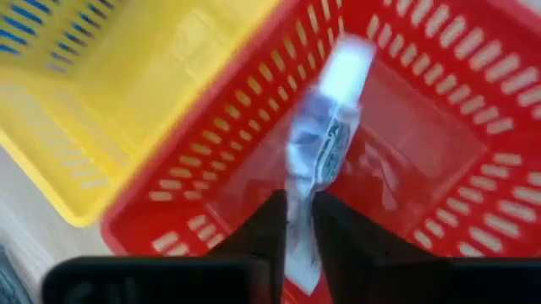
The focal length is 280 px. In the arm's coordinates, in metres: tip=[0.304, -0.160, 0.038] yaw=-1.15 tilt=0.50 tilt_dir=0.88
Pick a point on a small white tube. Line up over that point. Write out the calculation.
Small white tube: pixel (321, 134)
Where the gripper would land: (299, 201)
Error right in the picture ≈ 0.010 m
Error up in the picture ≈ 0.026 m
Picture right, in the arm's axes = (cos(yaw), sin(yaw)) = (cos(-1.15), sin(-1.15)) = (0.408, -0.913)
Picture up, in the arm's axes = (-sin(yaw), cos(yaw)) = (0.913, 0.408)
Move = error right * picture right + error up * picture up = 0.010 * (0.408, -0.913) + 0.026 * (0.913, 0.408) = (0.028, 0.001) m
Goal = tip + move = (0.304, -0.160) + (0.028, 0.001) = (0.332, -0.159) m
Length of the move = sqrt(0.028^2 + 0.001^2) = 0.028 m
Lined up before the move (within 0.02 m)? 0.028 >= 0.02, so no
